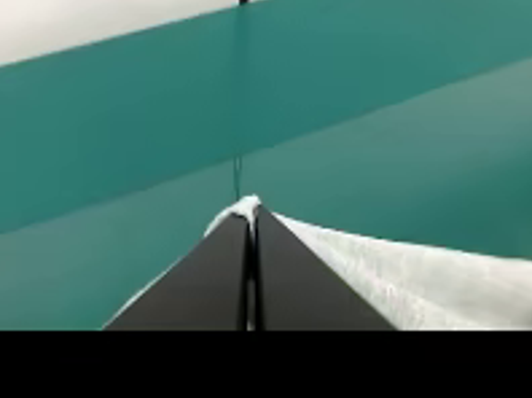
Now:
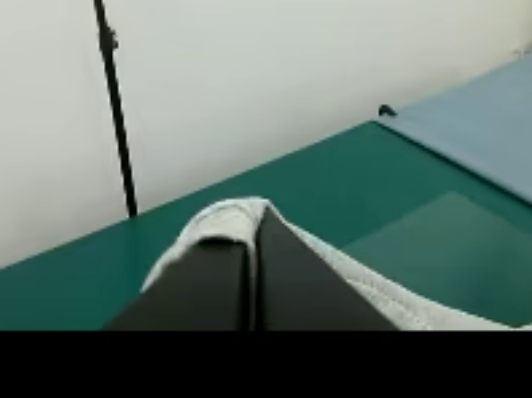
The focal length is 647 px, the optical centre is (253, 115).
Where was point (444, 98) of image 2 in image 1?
out of view
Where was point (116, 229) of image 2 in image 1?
[222, 16]
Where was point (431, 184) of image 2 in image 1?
out of view
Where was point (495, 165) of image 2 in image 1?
out of view
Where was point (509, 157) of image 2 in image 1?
out of view
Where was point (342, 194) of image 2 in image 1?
[482, 14]
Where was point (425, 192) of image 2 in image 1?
out of view
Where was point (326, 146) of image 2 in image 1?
out of view
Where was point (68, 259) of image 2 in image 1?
[171, 40]
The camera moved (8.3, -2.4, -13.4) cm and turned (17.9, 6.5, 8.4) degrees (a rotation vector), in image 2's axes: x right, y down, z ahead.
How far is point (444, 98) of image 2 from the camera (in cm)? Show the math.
Same point in image 1: out of view, so can't triangulate
Estimated depth ≈ 164.5 cm
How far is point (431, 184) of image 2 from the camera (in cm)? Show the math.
Same point in image 1: out of view, so can't triangulate
Estimated depth ≈ 130.0 cm
